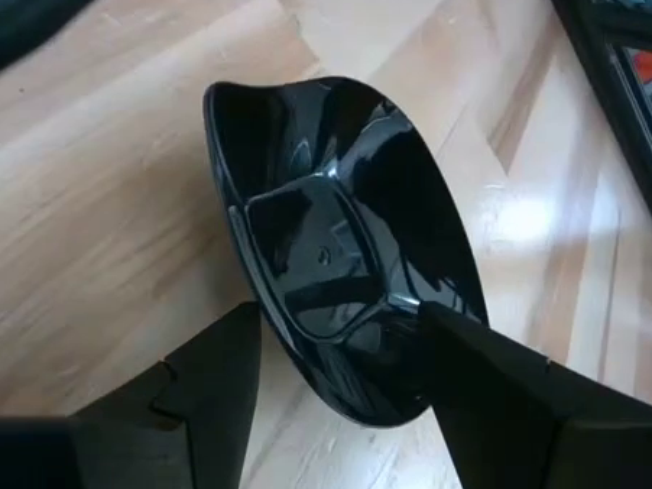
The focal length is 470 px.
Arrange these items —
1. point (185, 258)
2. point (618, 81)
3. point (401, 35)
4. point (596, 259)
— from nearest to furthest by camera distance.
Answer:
point (185, 258), point (401, 35), point (596, 259), point (618, 81)

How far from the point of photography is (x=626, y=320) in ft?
1.095

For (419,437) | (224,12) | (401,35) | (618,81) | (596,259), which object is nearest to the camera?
(224,12)

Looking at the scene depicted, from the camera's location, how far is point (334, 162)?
5.10 inches

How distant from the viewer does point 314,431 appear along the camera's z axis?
0.128 m

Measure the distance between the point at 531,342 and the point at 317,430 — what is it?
141mm

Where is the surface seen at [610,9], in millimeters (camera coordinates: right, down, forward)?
(220, -182, 373)

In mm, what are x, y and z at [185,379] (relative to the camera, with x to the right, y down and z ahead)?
(-20, 20, 67)

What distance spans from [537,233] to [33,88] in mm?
243

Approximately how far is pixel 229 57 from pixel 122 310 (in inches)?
3.13

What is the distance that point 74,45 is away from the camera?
10.4 cm

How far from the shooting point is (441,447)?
0.541 feet

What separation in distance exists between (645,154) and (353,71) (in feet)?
1.205

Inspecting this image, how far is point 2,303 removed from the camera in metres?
0.084

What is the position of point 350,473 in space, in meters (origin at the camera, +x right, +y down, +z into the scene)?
(0.007, 0.066, 0.134)

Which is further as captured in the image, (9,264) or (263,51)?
(263,51)

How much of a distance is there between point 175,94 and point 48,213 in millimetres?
46

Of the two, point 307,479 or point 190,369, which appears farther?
point 307,479

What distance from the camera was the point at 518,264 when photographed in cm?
23.6

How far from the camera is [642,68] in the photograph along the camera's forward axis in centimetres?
41.0

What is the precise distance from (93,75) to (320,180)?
2.39 inches

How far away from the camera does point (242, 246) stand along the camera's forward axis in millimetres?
93
